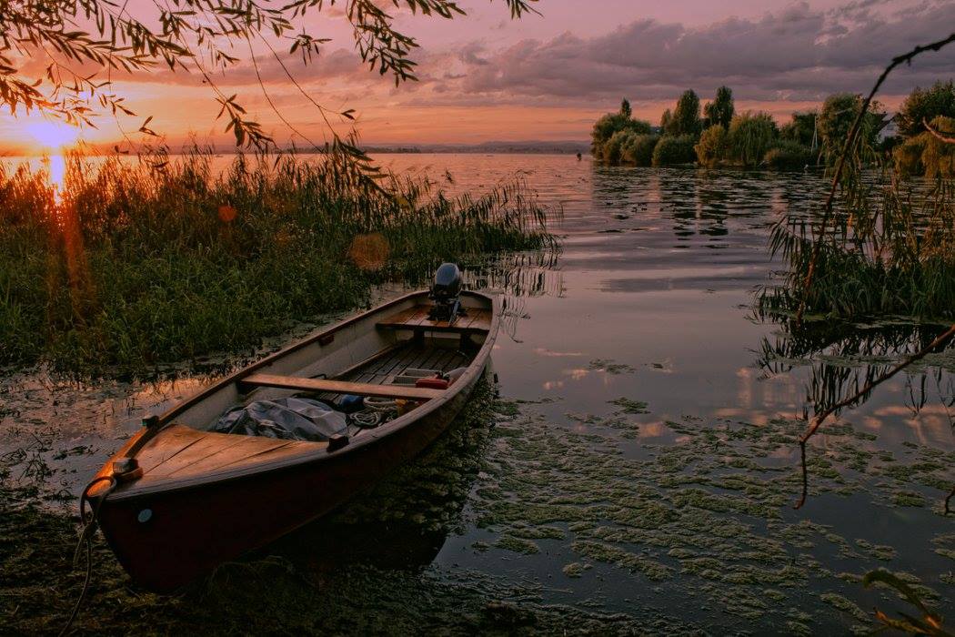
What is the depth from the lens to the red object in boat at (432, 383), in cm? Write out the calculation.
Opposite edges: (416, 381), (449, 384)
Actual span across the view: about 32.1 cm
Span in the image = sqrt((449 - 416)^2 + (384 - 381)^2) = 33 px
Focal length: about 700 px
Depth = focal length * actual span / span in the image = 700 * 32.1 / 33 = 680.9 cm
